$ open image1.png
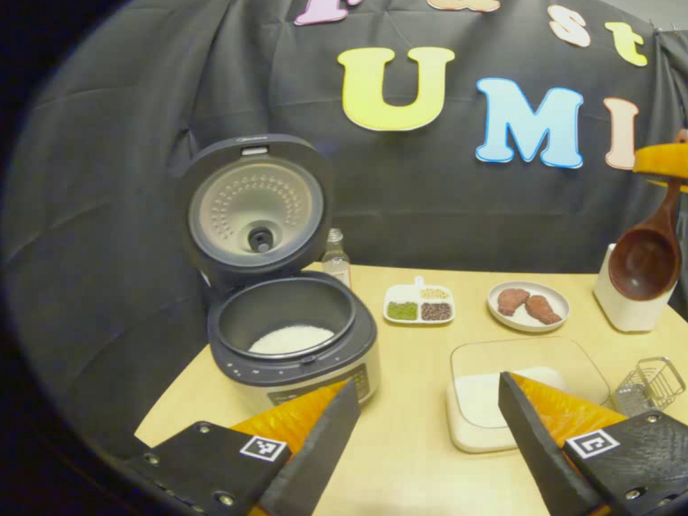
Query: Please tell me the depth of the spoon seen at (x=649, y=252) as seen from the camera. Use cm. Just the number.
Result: 13.3
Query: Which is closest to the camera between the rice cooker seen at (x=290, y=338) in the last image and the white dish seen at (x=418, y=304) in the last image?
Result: rice cooker
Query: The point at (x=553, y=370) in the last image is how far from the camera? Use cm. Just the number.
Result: 36.8
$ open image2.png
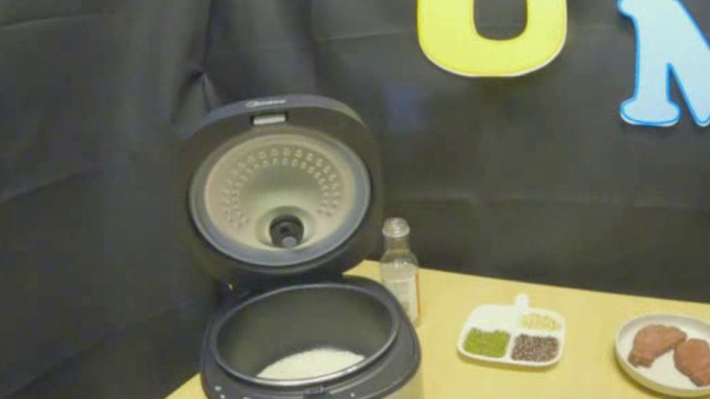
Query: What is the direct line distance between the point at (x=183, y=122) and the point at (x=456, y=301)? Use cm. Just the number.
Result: 81.9
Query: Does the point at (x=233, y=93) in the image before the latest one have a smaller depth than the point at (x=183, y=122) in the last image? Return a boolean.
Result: True
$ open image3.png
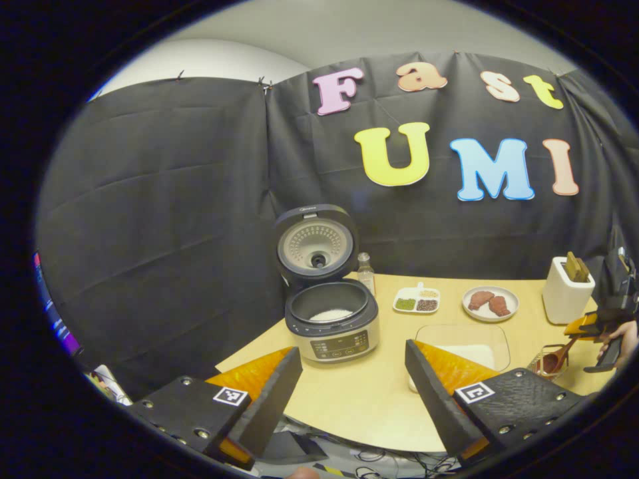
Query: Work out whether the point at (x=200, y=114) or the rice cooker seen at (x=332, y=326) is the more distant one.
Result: point at (x=200, y=114)
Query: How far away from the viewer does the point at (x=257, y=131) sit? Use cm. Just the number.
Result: 108.6
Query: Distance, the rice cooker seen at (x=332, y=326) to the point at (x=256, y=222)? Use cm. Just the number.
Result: 86.6
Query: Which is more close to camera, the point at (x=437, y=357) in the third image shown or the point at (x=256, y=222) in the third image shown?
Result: point at (x=437, y=357) in the third image shown
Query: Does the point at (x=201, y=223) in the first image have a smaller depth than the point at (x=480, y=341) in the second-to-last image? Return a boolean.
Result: True
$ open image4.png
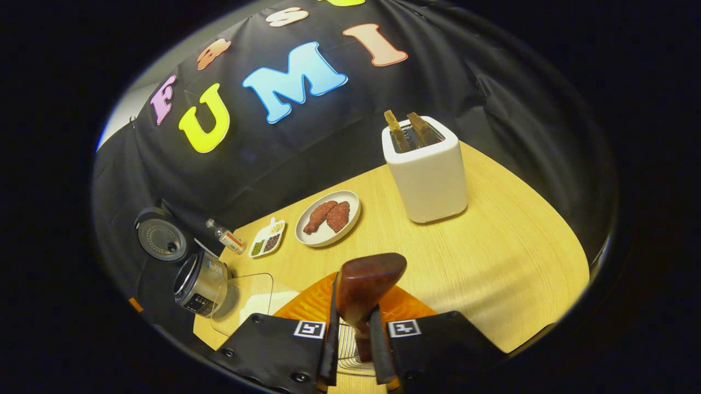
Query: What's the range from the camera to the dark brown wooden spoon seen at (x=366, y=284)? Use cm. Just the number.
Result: 7.1
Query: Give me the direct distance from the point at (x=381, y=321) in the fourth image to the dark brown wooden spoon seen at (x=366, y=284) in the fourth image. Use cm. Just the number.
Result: 3.2
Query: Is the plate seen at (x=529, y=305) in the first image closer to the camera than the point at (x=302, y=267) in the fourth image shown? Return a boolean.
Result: False
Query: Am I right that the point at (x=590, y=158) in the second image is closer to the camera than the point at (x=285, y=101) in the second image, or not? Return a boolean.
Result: False
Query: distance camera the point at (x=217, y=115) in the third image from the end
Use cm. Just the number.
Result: 44.7
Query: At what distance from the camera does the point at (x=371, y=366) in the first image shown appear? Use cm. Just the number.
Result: 36.6
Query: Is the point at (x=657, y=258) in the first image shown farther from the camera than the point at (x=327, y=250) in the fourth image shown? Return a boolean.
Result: False
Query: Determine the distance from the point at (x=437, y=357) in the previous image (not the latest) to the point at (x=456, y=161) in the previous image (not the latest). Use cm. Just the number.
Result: 92.4
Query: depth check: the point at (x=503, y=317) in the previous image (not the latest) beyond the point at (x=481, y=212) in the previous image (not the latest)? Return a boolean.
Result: False
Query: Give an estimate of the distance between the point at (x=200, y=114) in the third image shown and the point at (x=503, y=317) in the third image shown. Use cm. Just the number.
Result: 164.1
